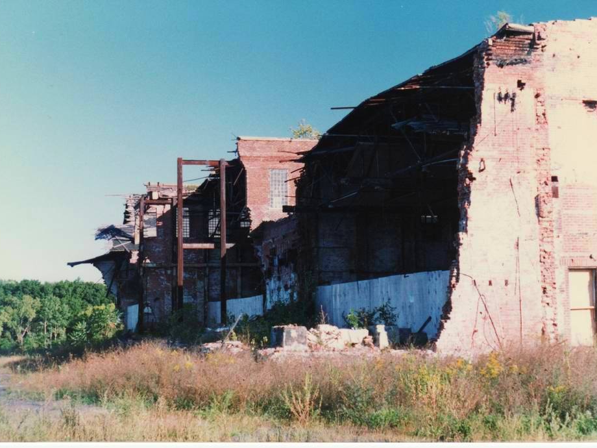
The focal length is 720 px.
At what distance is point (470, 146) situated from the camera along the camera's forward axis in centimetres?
1565

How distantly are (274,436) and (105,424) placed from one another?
7.41 ft

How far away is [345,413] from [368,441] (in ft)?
4.50

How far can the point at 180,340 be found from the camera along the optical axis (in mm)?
23213

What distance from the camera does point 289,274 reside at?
2848 centimetres

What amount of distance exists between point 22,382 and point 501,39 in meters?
14.6

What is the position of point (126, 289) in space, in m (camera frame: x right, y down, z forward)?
(-9.76, 3.69, 40.87)

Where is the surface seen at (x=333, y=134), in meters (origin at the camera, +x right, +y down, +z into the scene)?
(1.02, -2.62, 21.25)

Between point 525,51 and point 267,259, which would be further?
point 267,259

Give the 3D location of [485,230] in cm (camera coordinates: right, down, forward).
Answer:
(398, 13, 1543)

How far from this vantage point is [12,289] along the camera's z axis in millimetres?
54912

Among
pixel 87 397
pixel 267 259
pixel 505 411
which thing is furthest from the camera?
pixel 267 259

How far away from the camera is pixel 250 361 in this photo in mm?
14265

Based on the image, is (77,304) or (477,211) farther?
(77,304)

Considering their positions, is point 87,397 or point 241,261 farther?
point 241,261

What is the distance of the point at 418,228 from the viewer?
83.3 feet

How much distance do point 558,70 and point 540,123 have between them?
4.67 feet

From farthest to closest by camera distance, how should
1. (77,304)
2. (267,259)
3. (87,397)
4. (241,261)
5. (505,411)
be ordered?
(77,304) > (241,261) > (267,259) > (87,397) > (505,411)

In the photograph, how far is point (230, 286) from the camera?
37873mm

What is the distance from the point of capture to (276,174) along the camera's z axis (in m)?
37.5

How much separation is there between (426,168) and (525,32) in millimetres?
4193

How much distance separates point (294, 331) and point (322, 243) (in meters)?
9.46

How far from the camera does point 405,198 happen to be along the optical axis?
911 inches
